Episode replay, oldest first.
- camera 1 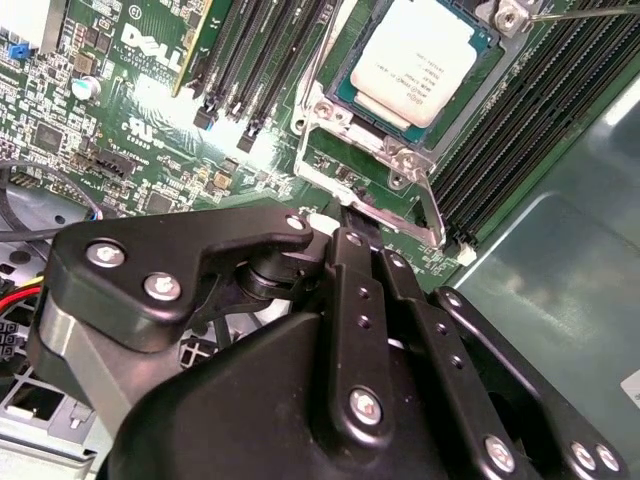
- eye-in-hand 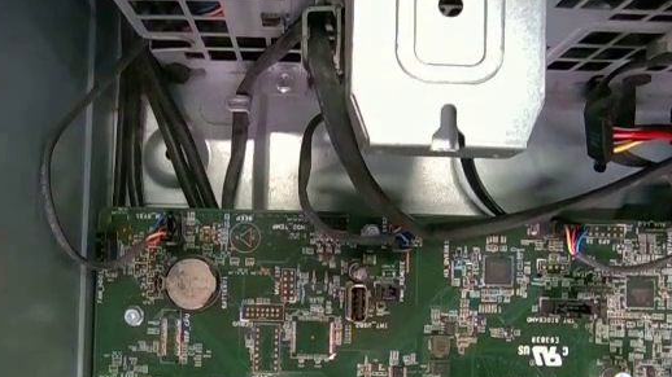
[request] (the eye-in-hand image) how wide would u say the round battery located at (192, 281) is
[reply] 0.021 meters
